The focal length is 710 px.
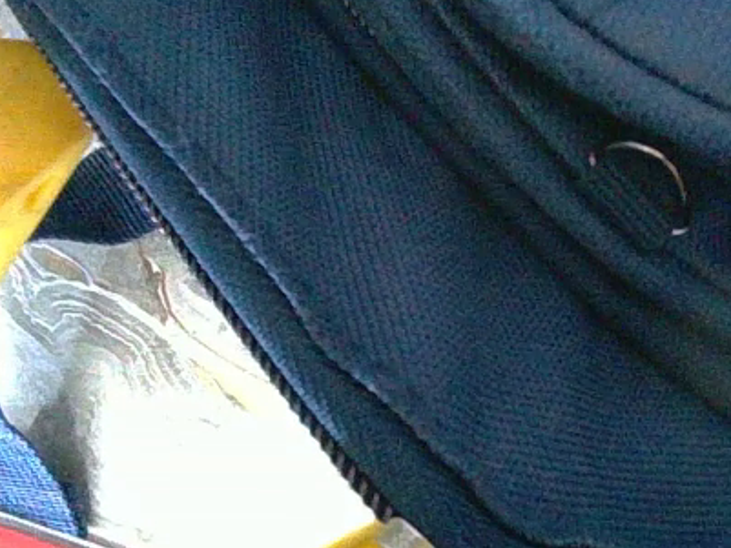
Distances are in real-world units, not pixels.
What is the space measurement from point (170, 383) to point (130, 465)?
23 mm

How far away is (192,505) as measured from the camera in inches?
6.62

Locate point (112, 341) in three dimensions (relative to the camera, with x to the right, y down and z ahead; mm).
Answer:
(-59, 16, 172)

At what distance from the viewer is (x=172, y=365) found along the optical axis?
168 mm

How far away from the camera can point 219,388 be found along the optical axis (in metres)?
0.165

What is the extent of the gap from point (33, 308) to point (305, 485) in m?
0.078

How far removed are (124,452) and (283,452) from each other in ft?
0.130

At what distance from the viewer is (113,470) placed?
0.174 m

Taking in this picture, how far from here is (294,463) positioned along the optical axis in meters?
0.161

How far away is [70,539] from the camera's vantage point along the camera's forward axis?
0.177 m

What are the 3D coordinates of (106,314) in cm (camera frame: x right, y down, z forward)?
(-6.0, 0.9, 17.2)

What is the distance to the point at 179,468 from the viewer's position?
16.9 cm

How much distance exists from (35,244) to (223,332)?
0.052m

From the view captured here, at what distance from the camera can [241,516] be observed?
165mm

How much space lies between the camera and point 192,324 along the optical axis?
0.544 feet

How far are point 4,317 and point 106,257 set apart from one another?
0.103ft

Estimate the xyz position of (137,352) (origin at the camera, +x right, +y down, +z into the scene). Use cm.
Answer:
(-5.2, 1.8, 17.0)
